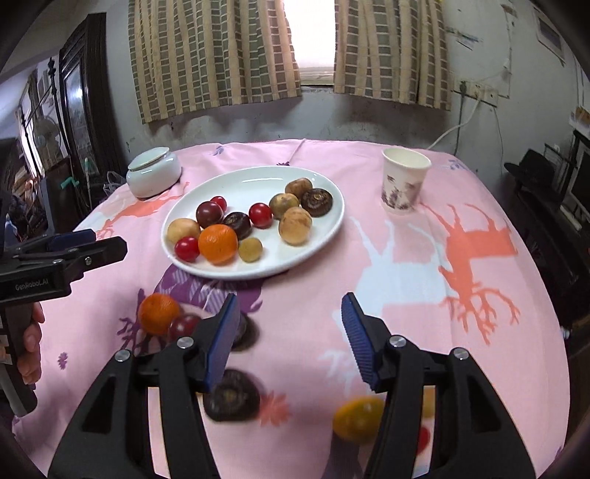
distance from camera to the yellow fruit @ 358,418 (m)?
0.109 metres.
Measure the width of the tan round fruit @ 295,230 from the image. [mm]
38 millimetres.
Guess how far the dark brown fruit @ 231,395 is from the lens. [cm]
13.6 centimetres.
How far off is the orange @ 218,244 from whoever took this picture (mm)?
238 millimetres.
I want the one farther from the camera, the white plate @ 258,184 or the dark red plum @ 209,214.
The white plate.
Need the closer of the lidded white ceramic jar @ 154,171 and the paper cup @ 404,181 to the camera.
The paper cup.
